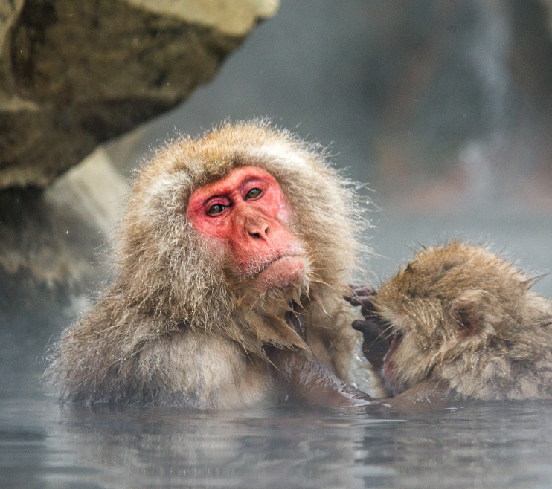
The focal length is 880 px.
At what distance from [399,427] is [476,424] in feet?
0.89

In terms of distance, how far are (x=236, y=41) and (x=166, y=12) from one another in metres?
0.50

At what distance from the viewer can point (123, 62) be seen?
5.14 meters

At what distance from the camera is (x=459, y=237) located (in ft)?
13.3

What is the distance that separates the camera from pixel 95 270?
6.52 meters

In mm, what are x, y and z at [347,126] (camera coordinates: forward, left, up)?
(14608, -1177, 1951)

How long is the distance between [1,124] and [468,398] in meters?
3.00

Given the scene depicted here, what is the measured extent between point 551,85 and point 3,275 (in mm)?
10103

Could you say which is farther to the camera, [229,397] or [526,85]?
[526,85]

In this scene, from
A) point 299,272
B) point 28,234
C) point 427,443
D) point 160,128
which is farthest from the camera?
point 160,128

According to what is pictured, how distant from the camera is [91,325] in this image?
379 cm

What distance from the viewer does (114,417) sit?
3.41 meters

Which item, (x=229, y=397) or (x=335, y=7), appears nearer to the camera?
(x=229, y=397)

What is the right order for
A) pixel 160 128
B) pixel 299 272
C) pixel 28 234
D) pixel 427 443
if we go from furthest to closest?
pixel 160 128, pixel 28 234, pixel 299 272, pixel 427 443

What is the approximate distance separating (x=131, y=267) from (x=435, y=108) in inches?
456

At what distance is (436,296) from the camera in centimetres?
360

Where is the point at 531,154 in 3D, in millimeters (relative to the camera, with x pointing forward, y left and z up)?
(13630, -3972, 1405)

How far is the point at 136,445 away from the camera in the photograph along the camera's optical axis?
281 cm

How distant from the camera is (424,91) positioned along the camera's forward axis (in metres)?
14.7

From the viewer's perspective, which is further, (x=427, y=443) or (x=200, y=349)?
(x=200, y=349)

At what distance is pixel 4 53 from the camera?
15.3ft

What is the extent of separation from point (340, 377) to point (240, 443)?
1.30 meters

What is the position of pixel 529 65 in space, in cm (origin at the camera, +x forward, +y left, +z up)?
(1382, -398, 282)
